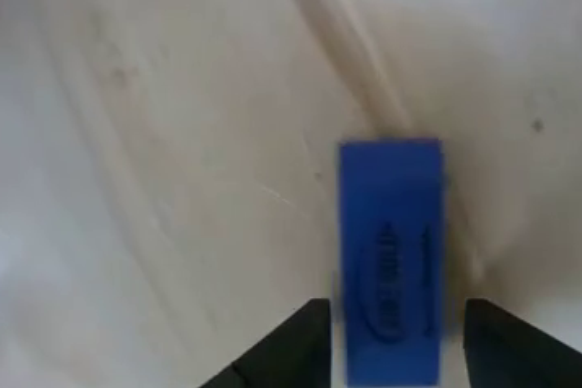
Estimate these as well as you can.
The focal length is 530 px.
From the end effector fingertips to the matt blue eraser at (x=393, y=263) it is 1.3 centimetres.
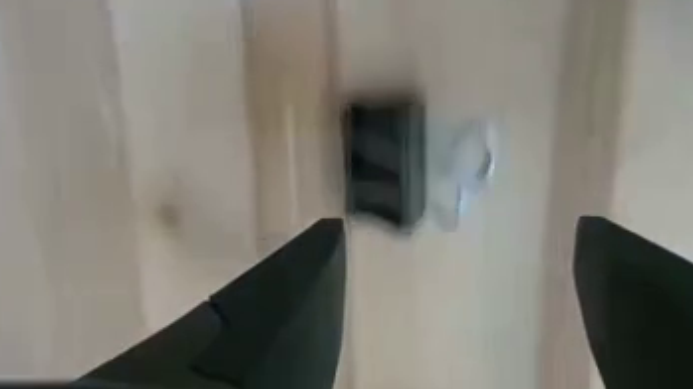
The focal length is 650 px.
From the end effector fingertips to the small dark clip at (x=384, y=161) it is 6.1 centimetres.
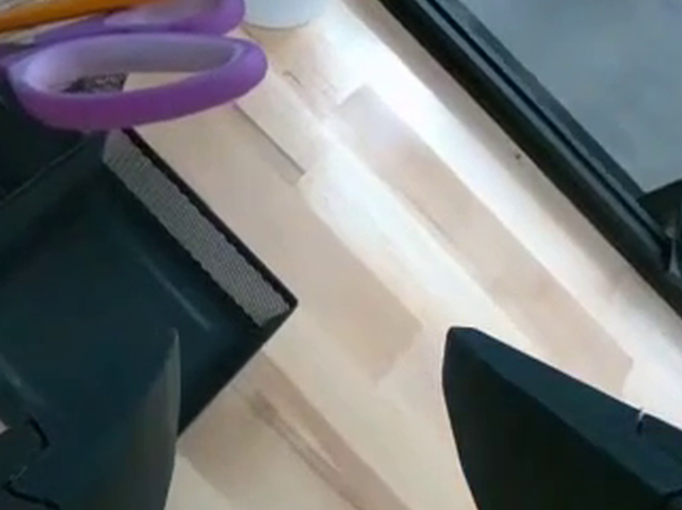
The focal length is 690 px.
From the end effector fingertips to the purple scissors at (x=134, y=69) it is 12.1 centimetres.
